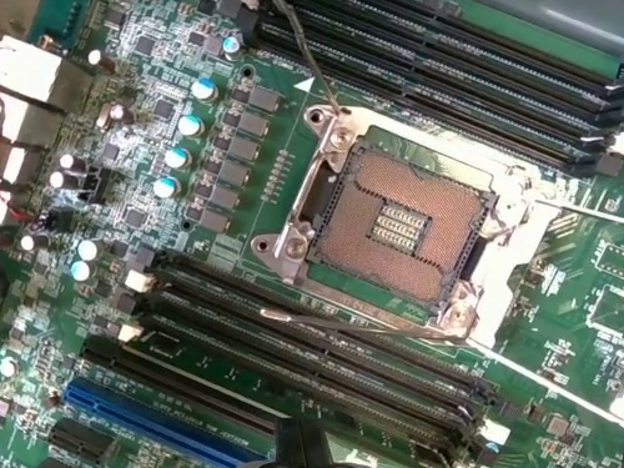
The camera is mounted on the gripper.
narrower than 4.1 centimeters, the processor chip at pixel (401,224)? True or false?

False.

